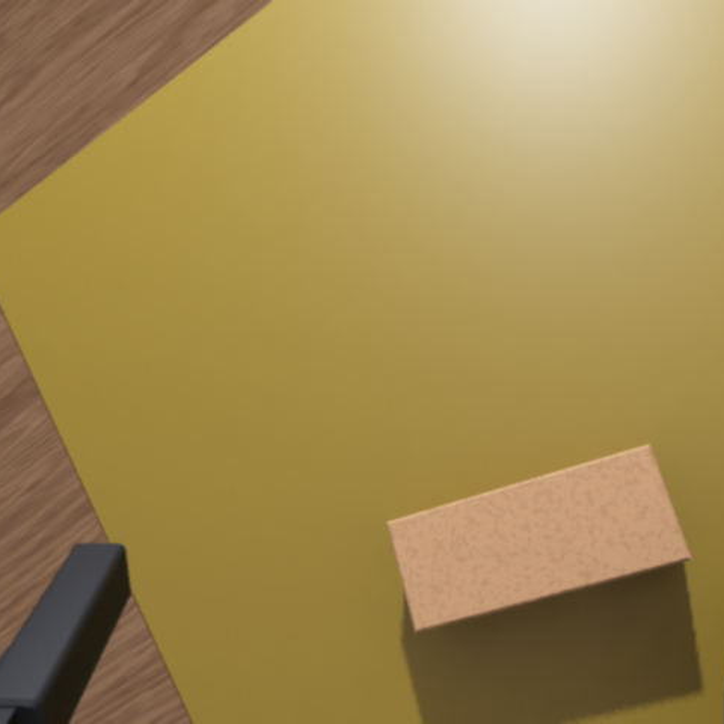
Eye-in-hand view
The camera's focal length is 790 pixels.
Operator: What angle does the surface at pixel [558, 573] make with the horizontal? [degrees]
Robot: 0
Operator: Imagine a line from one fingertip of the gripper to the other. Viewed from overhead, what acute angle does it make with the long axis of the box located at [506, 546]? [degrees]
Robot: 16
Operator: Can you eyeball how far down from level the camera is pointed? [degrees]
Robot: 69
